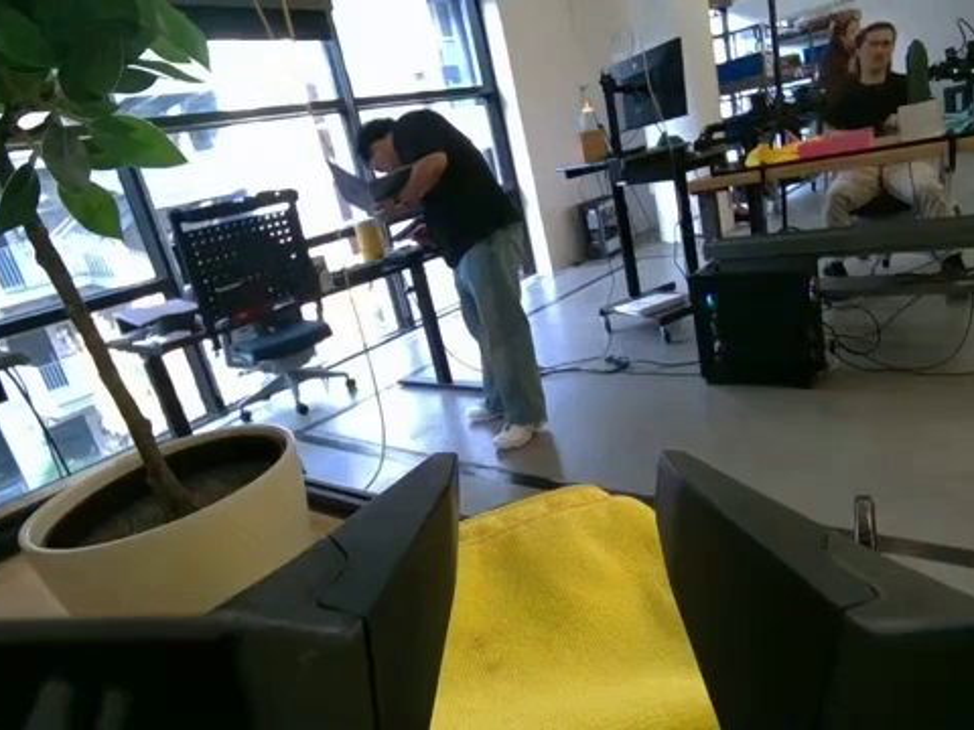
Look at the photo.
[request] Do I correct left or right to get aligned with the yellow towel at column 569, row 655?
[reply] right
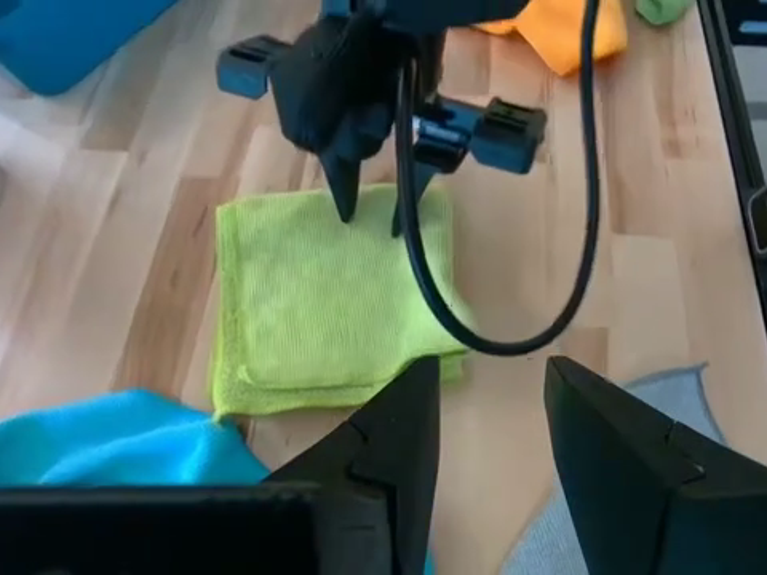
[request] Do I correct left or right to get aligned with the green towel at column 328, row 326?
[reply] left
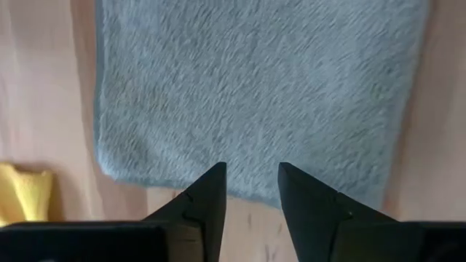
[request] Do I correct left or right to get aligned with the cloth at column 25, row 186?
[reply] left
